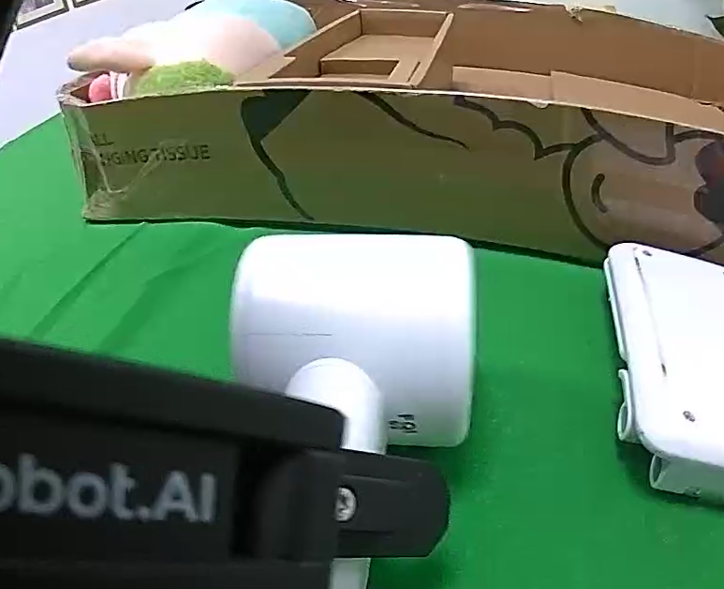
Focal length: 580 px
**depth from camera for the spot at [191, 288]
Roughly is fine. Reply in plain English.**
It's roughly 0.24 m from the lens.

**depth from camera for the cardboard box @ [474, 153]
Roughly is fine. Reply in plain English.**
It's roughly 0.23 m from the lens.

**depth from camera for the spot at [44, 134]
Roughly is fine. Reply in plain English.**
It's roughly 0.56 m from the lens.

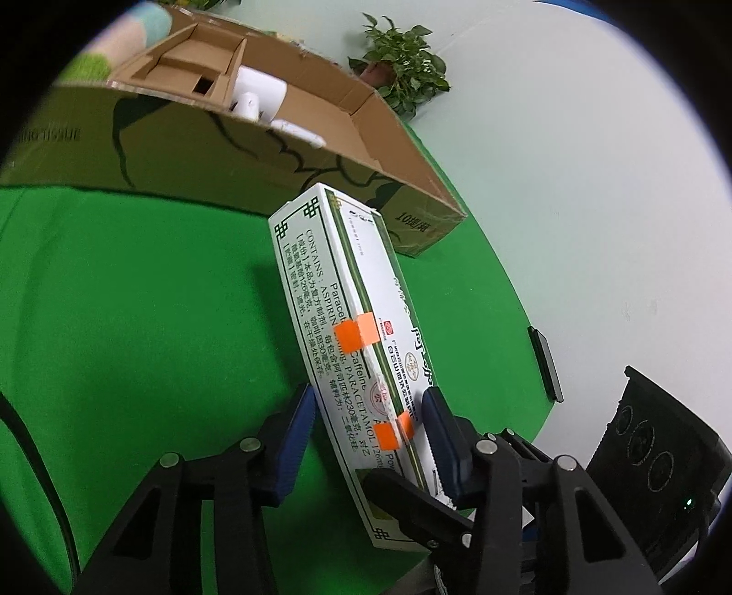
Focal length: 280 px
**depth from camera for the open cardboard box @ [274, 155]
Roughly is fine. Reply in plain English.**
It's roughly 0.14 m from the lens.

**depth from camera for the medicine box @ [338, 298]
Roughly is fine. Reply in plain English.**
It's roughly 0.11 m from the lens.

**depth from camera for the spot at [458, 446]
Roughly is fine. Reply in plain English.**
It's roughly 0.08 m from the lens.

